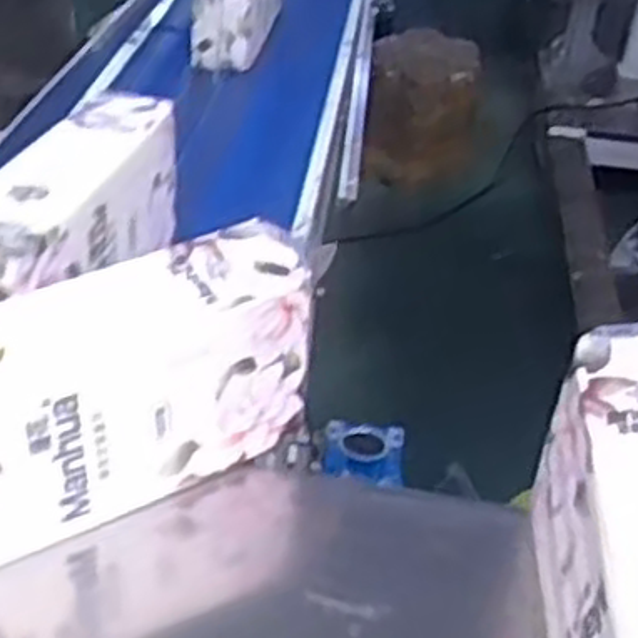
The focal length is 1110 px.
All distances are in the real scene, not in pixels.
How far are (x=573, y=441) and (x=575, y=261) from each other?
1.426 metres

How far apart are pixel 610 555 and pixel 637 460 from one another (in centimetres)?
7.2

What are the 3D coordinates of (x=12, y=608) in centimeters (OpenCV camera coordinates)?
(-22.1, 20.8, 79.6)

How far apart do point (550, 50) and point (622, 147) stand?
0.315m

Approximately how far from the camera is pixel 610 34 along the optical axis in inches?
102.02

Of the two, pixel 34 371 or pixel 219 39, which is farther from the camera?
pixel 219 39

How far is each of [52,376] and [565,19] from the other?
7.286 ft

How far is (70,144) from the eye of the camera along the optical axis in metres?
0.941

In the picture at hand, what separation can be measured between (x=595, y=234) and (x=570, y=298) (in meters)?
0.131

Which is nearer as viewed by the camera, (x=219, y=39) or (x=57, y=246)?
(x=57, y=246)

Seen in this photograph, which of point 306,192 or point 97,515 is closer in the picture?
point 97,515

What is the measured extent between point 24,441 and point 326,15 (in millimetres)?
1188

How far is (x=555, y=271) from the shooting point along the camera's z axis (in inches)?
84.63

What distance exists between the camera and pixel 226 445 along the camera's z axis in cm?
82.9

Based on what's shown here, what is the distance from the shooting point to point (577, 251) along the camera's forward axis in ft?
6.919

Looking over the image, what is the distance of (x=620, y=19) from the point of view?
257.5cm

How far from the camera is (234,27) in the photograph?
4.935 ft

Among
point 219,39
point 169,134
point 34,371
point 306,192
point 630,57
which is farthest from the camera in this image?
point 630,57

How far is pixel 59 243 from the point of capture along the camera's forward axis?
0.819 meters

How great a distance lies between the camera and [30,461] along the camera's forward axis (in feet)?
2.386

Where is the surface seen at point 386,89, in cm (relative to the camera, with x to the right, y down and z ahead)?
(14.7, -50.2, 242.4)

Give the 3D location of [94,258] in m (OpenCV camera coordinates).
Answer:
(-0.183, -0.050, 0.897)

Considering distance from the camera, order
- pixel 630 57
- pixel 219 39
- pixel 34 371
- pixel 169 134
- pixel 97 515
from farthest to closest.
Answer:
pixel 630 57
pixel 219 39
pixel 169 134
pixel 97 515
pixel 34 371
